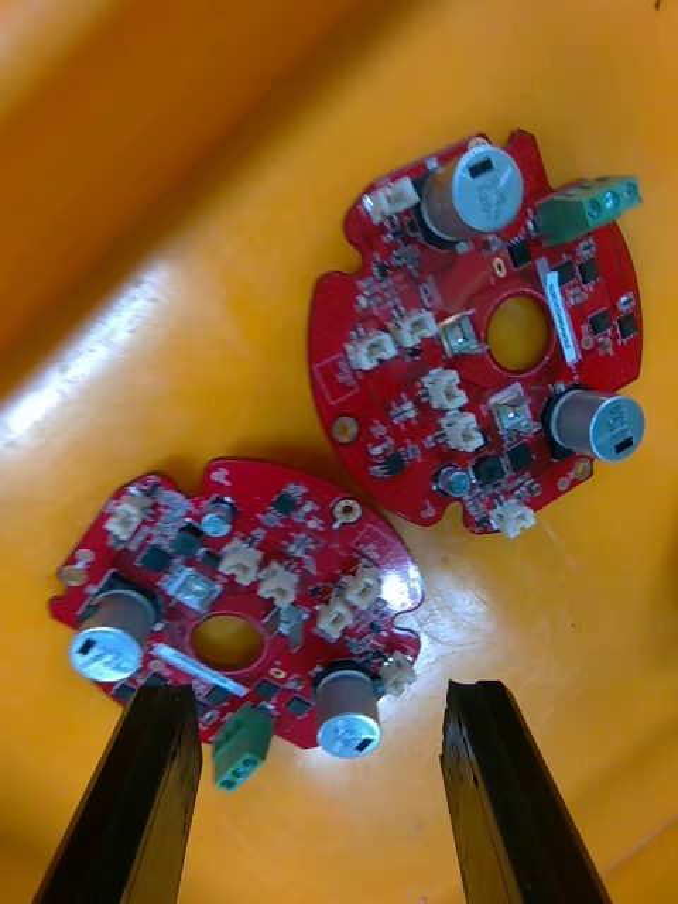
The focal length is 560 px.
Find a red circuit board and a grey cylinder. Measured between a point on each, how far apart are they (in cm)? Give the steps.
Red circuit board: pixel (399, 269), depth: about 12.3 cm
Grey cylinder: pixel (599, 425), depth: about 12.8 cm
Offset across the image: about 5.8 cm
Depth offset = 12.8 - 12.3 = 0.5 cm
Total distance = sqrt(offset across the image^2 + depth offset^2) = sqrt(5.8^2 + 0.5^2) = 5.8 cm
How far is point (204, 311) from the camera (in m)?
0.129
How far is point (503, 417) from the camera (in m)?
0.137
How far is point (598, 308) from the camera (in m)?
0.141
